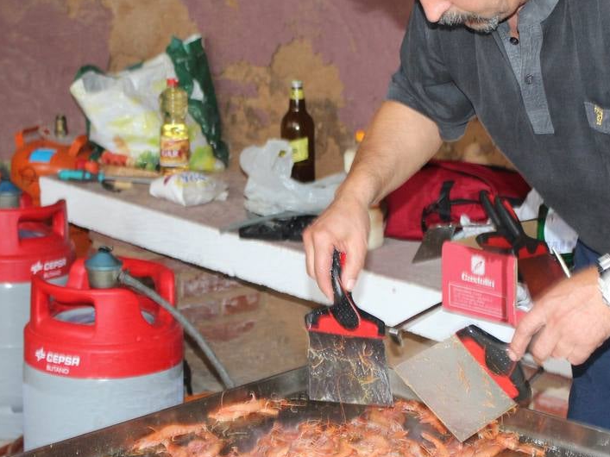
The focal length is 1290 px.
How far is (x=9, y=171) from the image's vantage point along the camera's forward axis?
5.77 m

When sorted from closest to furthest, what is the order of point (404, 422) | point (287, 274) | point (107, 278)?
point (404, 422) < point (107, 278) < point (287, 274)

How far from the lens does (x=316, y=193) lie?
4.26 m

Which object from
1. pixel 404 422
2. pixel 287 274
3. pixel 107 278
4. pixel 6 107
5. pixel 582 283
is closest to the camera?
pixel 582 283

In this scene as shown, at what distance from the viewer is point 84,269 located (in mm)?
3396

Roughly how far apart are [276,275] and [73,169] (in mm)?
1353

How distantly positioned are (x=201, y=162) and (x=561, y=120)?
279cm

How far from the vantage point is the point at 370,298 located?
365cm

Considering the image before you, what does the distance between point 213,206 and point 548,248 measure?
4.92 feet

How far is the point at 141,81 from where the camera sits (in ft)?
16.7

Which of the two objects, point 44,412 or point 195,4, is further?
point 195,4

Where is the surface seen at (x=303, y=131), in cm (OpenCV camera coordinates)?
(-1, -35, 469)

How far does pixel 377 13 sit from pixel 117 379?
1801mm

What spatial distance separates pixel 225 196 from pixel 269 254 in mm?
651

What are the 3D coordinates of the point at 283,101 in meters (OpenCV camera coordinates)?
(-0.08, -0.49, 4.96)

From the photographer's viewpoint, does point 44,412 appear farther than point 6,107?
No

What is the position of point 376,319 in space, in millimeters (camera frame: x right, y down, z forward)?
(130, 165, 2341)

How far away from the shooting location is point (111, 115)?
4963 millimetres

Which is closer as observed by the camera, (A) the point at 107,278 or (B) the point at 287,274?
(A) the point at 107,278

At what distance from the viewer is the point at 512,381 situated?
7.25 feet

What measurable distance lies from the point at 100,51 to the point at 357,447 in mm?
3820

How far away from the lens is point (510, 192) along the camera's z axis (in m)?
3.93

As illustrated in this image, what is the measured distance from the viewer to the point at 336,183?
4356 millimetres
